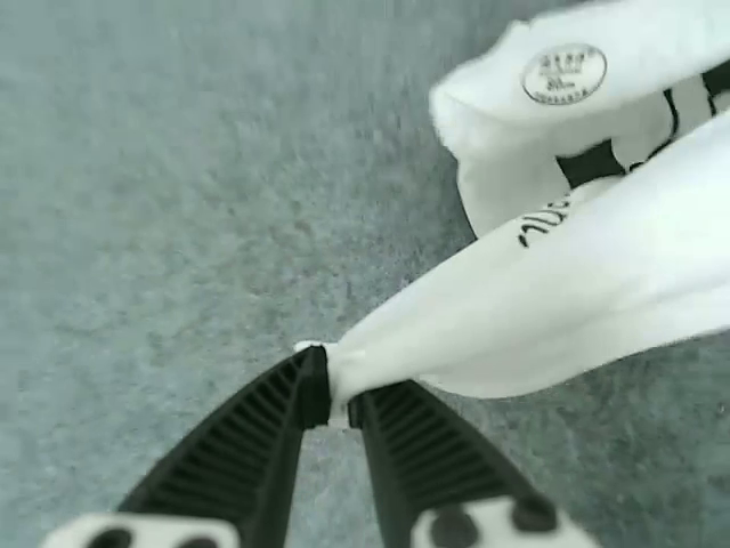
How far apart are the spot at 276,146 and the spot at 157,238 in real space, point to point?
A: 2.4 in
B: 3.6 in
C: 1.0 in
D: 1.5 in
B

Checking: how far is the spot at 170,418 from the spot at 394,496?
A: 2.1 in
B: 9.8 in
C: 21.2 in
D: 4.5 in
B

quick q: the spot at 157,238 under 30 in from the cam?
A: No
B: Yes
B

What's the camera depth reading for the spot at 105,526?
A: 2.8 in
B: 5.1 in
A

If I'm looking through this camera, how far away is the spot at 394,496?
A: 6.0 in
B: 3.5 in
C: 10.5 in
D: 2.0 in
B

Looking at this photo, what's the depth of the spot at 276,146?
A: 6.6 in
B: 12.1 in
B

camera to the spot at 170,418 distance pls
A: 29.9 in
B: 47.4 in
C: 11.9 in
D: 18.8 in
C

The spot at 105,526 from the spot at 139,305, distance?
A: 6.6 in
B: 4.3 in
C: 2.7 in
D: 10.3 in
D

